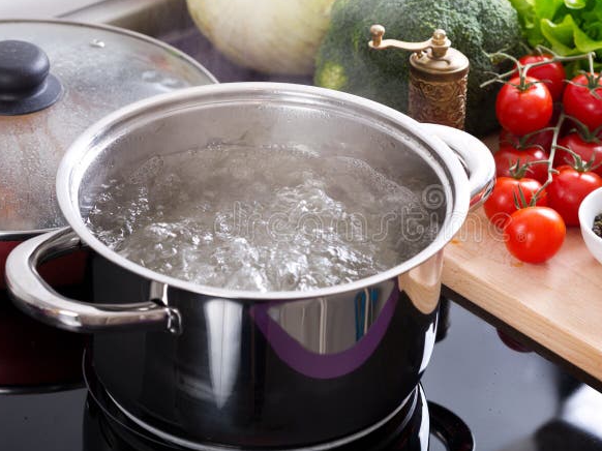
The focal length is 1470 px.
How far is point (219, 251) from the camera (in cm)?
81.5
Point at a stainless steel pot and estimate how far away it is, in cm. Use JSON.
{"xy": [254, 335], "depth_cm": 75.0}
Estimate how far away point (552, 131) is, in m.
1.103
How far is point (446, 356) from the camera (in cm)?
90.6
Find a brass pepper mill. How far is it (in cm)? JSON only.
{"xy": [431, 78], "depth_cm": 102.9}
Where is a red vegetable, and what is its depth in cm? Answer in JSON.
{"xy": [535, 234], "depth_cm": 97.3}
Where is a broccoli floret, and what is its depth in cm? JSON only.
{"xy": [416, 19], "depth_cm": 107.0}
